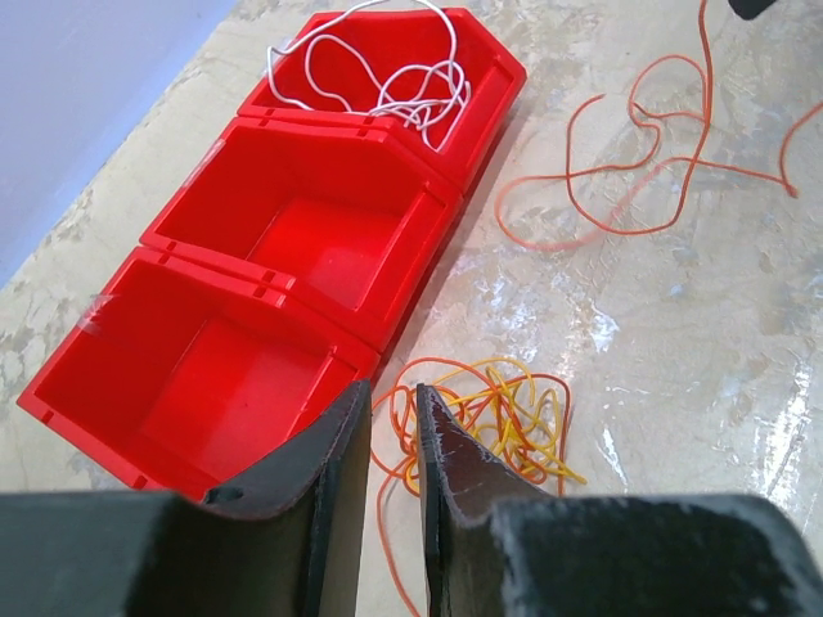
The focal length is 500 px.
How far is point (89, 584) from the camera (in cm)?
3.0
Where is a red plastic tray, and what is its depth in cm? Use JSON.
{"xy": [196, 369], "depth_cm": 36.6}
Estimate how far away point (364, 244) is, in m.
0.375
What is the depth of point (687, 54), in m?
0.371
